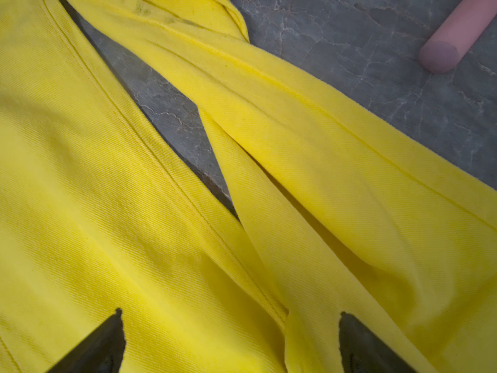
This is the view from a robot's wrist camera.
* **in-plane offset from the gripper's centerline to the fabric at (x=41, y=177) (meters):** 0.145 to the left / 0.024 up
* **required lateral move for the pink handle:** right
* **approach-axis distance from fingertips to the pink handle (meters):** 0.132
